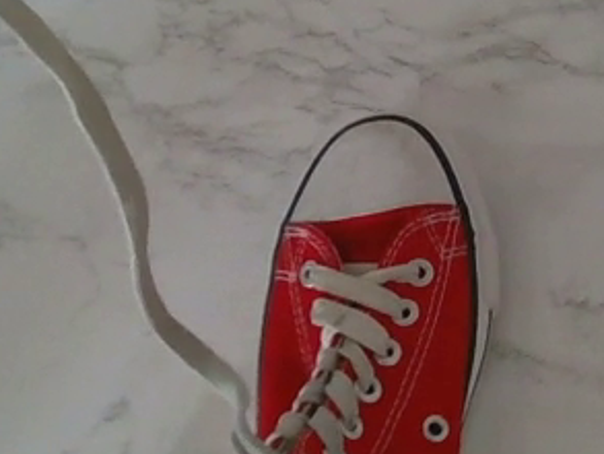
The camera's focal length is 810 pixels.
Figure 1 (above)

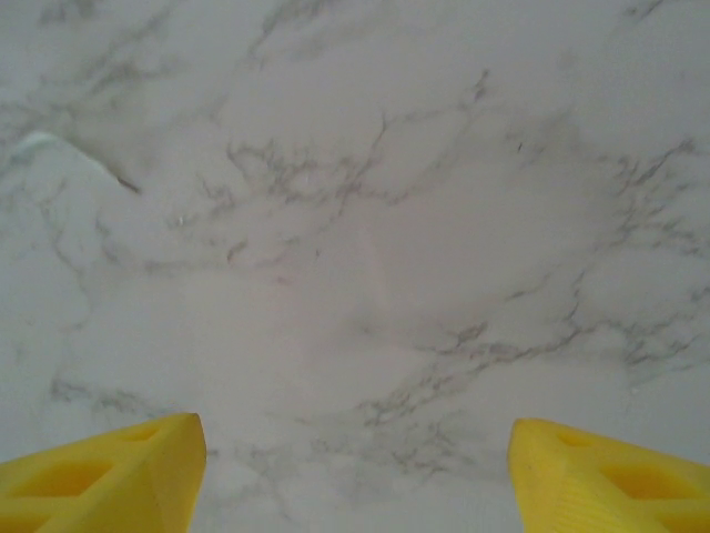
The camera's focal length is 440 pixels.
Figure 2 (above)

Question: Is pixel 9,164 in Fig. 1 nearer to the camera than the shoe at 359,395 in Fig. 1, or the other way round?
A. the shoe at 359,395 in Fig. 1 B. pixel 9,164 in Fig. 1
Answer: A

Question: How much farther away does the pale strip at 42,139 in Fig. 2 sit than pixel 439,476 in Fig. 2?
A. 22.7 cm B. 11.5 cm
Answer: B

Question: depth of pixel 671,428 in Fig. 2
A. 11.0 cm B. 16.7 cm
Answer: B

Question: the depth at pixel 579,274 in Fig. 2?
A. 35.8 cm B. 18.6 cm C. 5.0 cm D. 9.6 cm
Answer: B

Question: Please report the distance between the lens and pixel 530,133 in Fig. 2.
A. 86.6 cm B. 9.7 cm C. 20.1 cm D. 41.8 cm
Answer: C

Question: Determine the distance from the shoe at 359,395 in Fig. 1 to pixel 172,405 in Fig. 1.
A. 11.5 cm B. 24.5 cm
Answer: A

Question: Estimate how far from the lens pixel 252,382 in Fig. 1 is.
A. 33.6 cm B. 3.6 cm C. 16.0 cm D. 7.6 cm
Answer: A

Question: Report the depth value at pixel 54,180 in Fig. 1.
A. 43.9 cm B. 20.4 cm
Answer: A

